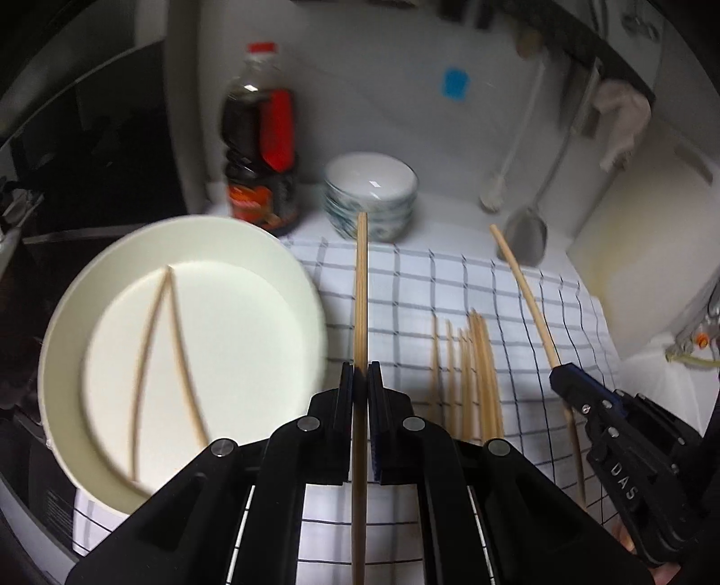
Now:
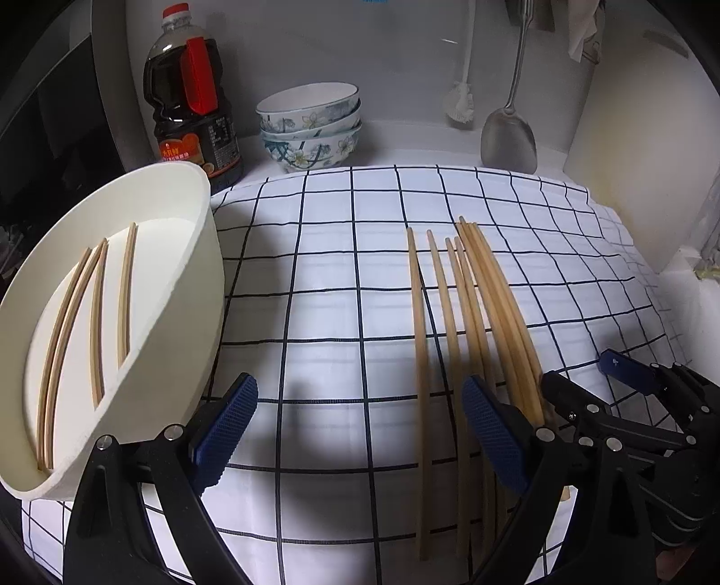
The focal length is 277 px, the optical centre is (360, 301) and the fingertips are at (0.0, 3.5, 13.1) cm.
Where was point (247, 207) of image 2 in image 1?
[309, 270]
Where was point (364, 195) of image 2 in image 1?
[405, 280]
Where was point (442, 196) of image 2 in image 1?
[462, 288]
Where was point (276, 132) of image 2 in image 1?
[342, 208]
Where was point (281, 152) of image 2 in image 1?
[342, 223]
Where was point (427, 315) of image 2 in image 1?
[438, 389]
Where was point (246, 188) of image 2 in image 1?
[306, 246]
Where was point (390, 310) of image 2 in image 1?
[414, 383]
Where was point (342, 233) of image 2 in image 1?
[385, 313]
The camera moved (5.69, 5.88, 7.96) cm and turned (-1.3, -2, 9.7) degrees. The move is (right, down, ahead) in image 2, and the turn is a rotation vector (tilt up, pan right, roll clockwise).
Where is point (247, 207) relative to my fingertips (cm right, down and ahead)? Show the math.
Same point in image 1: (309, 270)
Lens distortion: too large to triangulate
Depth by eye ≈ 24.7 cm
Right of the camera ≈ -11.1 cm
Down from the camera ≈ -9.3 cm
From the fingertips = (right, down, depth) - fingertips = (-11.1, -9.3, 24.7) - (0.0, 3.5, 13.1) = (-11.1, -12.8, 11.6) cm
Would closing now pinch that exact spot? no
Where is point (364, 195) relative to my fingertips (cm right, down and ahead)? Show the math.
Same point in image 1: (405, 280)
Lens distortion: too large to triangulate
Depth by eye ≈ 25.3 cm
Right of the camera ≈ 0.4 cm
Down from the camera ≈ -10.2 cm
From the fingertips = (right, down, depth) - fingertips = (0.4, -10.2, 25.3) - (0.0, 3.5, 13.1) = (0.4, -13.7, 12.2) cm
Would closing now pinch that exact spot? no
